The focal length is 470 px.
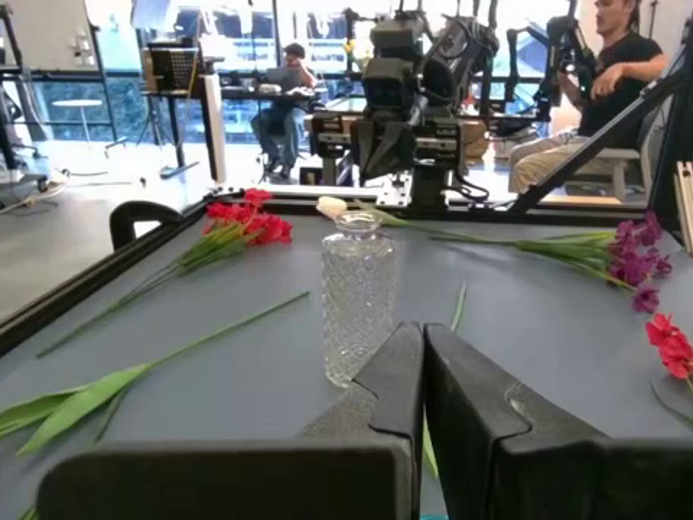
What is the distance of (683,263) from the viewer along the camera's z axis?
57.7 centimetres

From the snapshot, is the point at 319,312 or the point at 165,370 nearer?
the point at 165,370

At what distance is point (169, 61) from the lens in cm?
361.1

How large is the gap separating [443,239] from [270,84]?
11.328 ft

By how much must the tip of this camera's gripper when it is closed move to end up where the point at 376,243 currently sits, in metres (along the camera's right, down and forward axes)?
(0.004, -0.032, 0.225)

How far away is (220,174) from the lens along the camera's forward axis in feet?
12.492

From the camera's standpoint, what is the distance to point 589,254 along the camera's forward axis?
1.817 ft

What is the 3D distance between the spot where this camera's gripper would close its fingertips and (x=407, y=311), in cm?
37.9

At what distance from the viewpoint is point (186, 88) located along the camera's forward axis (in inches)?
144.01

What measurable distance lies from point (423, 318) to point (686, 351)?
226 millimetres

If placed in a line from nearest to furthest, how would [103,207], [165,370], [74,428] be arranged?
1. [74,428]
2. [165,370]
3. [103,207]

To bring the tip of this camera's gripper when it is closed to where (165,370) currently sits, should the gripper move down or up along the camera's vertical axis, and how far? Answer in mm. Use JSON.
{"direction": "down", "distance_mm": 72}

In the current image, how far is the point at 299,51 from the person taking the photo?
3.662 meters

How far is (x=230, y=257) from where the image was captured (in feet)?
2.034

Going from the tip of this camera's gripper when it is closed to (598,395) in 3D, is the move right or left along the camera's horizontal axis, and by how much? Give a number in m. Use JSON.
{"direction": "right", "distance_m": 0.180}

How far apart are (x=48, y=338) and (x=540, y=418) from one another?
0.494 m

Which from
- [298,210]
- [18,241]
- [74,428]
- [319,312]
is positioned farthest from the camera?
[18,241]

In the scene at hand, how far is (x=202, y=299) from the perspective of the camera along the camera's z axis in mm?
514

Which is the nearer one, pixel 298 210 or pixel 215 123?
pixel 298 210

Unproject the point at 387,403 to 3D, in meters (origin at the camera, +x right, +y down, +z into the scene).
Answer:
(0.006, 0.021, 0.067)

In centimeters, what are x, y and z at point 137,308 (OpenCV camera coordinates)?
(-21.6, 5.0, 50.0)

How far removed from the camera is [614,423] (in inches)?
12.73

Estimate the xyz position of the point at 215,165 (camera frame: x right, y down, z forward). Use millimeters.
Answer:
(-1020, -744, 3763)

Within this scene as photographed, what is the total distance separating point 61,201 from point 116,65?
3.941 feet

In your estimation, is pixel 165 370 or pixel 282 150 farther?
pixel 282 150

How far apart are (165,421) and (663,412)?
0.368 metres

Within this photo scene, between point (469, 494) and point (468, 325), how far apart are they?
0.399m
